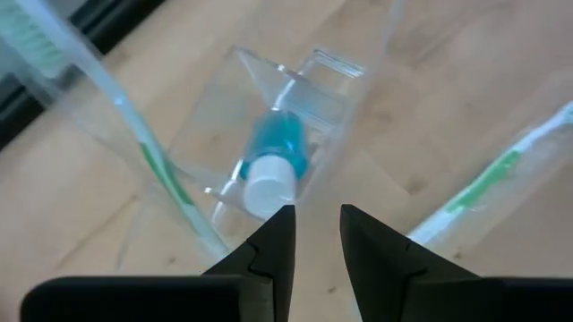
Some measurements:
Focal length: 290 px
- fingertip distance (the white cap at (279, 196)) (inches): 0.8
